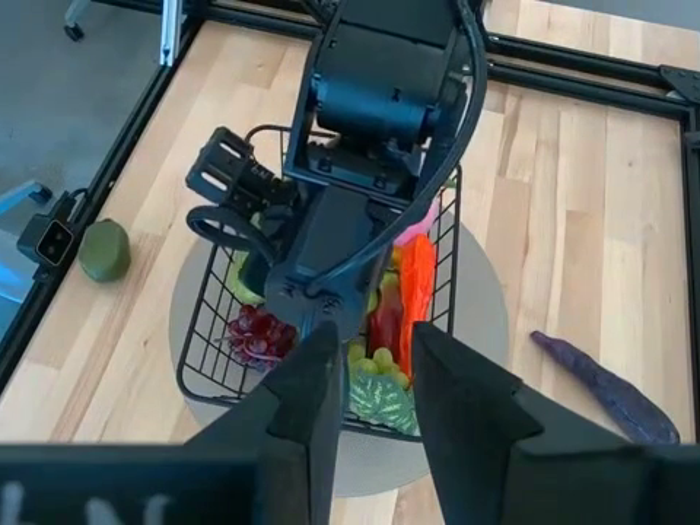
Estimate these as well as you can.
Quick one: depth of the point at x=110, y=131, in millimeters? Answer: About 1657 millimeters.
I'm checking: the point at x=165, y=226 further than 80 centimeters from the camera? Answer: no
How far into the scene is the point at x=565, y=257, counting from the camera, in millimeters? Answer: I'd estimate 593 millimeters.
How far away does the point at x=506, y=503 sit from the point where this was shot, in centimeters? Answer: The depth is 6.2 centimeters.
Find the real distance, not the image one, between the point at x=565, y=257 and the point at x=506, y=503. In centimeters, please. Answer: I'd say 58.5 centimeters.
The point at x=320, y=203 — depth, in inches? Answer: 10.2 inches, roughly.
